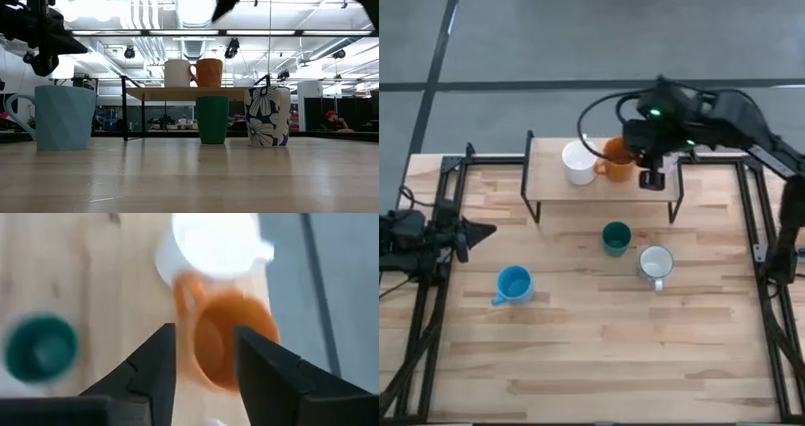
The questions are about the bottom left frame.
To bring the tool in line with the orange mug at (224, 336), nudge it right.
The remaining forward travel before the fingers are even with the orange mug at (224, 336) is 6 inches.
